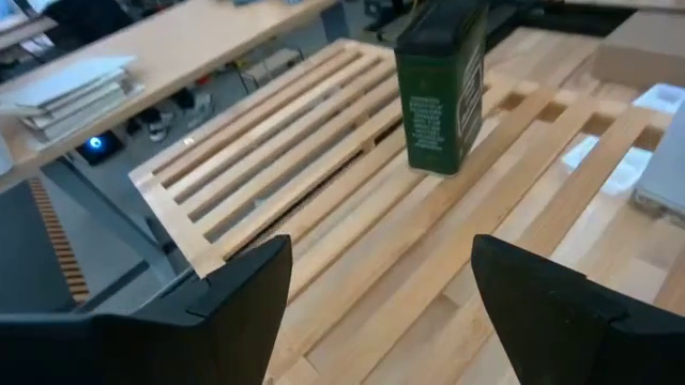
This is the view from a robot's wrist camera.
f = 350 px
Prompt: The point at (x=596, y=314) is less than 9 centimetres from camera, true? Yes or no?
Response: Yes.

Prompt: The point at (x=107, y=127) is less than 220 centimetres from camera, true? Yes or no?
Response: Yes.

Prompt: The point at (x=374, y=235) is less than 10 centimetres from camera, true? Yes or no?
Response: No.

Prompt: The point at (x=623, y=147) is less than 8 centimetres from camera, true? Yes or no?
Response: No.

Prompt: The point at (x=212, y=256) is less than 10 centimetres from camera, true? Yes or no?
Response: No.

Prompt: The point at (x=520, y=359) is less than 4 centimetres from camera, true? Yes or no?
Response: No.

